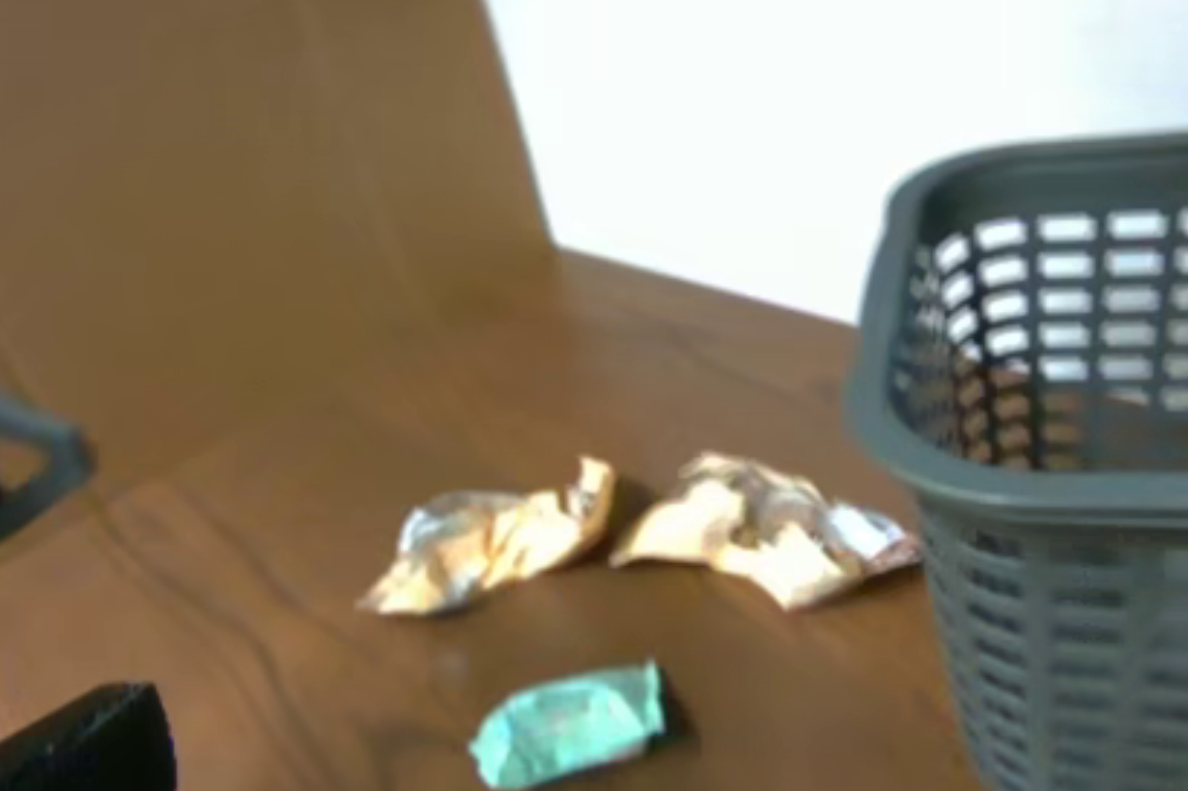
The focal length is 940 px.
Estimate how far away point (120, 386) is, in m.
0.898
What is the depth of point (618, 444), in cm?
83.9
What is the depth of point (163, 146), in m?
0.873
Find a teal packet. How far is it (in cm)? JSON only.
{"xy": [580, 722], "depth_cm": 56.0}
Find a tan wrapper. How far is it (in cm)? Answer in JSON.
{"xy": [485, 537], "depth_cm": 70.5}
